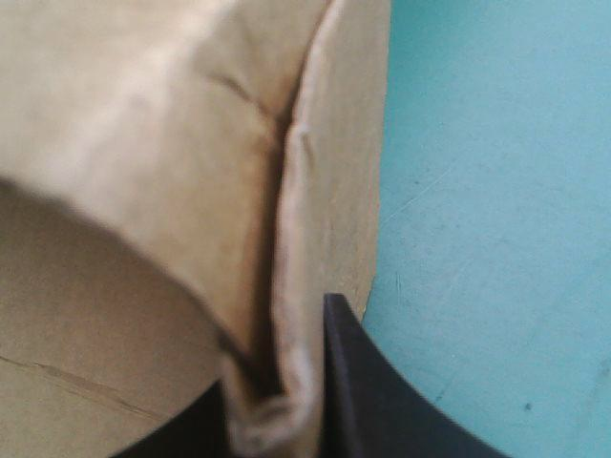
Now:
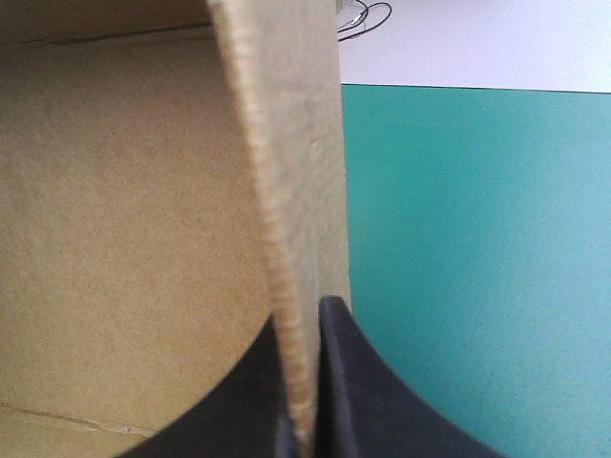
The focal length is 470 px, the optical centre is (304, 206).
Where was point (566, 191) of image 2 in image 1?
out of view
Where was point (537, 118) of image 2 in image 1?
out of view
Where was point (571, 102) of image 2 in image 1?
out of view
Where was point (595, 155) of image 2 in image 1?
out of view
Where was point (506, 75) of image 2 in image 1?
out of view
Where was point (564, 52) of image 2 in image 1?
out of view
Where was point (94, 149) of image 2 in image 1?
out of view
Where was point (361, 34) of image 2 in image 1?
out of view
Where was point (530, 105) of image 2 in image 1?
out of view
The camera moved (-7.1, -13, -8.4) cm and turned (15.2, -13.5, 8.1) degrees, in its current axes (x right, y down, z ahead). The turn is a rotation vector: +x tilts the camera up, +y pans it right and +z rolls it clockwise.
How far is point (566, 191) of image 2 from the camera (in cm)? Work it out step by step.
In image 1: out of view, so can't triangulate
Estimated depth ≈ 42.0 cm
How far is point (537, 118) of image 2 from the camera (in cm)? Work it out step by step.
In image 1: out of view, so can't triangulate
Estimated depth ≈ 47.5 cm
